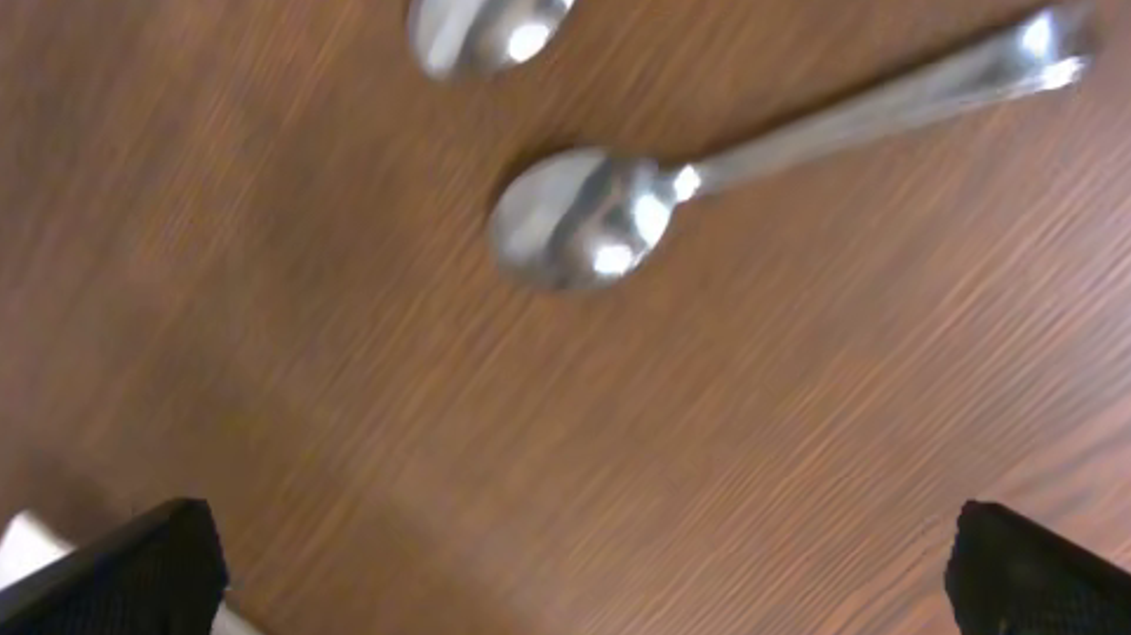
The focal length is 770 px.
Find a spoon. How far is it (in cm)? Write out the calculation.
Position in the image: (579, 217)
Edge pixels: (492, 249), (1093, 49)
Size in pixels = √((1093 − 492)² + (249 − 49)²) = 633 px
Real size ≈ 18.7 cm
Distance = focal length × real size ÷ size in pixels = 770 × 18.7 ÷ 633 = 22.7 cm
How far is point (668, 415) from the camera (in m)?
0.253
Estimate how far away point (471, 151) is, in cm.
25.5
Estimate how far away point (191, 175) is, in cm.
27.8
